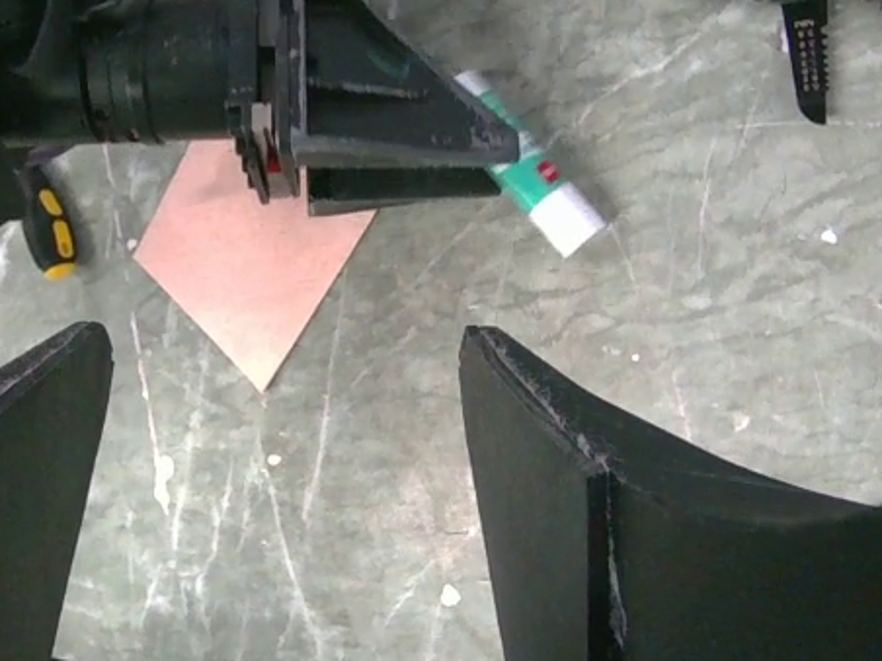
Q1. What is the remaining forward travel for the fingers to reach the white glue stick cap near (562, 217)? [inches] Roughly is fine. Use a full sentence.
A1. Along where the gripper points, the separation between its tips and the white glue stick cap near (562, 217) is 5 inches.

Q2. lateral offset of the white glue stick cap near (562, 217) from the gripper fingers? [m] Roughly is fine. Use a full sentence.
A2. The left-right offset of the white glue stick cap near (562, 217) with respect to the end effector is 0.10 metres right.

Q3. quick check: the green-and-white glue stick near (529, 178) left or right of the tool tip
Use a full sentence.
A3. To line up with the green-and-white glue stick near (529, 178), the gripper must shift right.

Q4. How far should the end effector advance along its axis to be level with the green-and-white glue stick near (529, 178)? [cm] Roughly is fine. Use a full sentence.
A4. Only counting the approach direction, the green-and-white glue stick near (529, 178) is forward of the fingertip plane by 14 centimetres.

